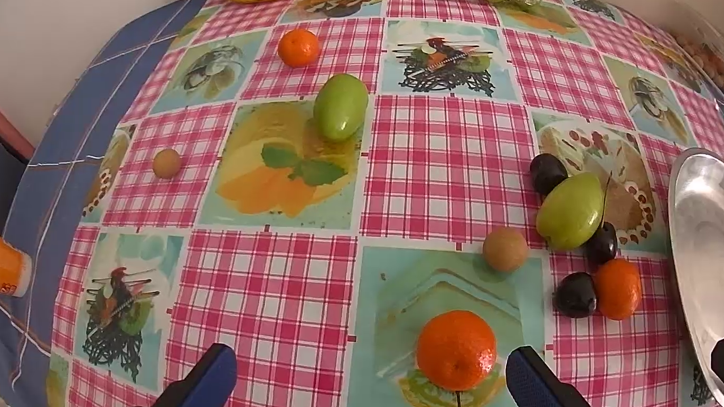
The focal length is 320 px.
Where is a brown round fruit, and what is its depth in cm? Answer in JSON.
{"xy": [505, 247], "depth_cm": 16.9}
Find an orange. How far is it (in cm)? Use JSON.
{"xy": [455, 350], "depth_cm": 14.1}
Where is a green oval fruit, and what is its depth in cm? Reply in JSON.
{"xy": [341, 102], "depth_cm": 20.0}
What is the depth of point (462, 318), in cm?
14.9
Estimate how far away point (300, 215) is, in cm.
20.8
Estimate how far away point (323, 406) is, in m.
0.166
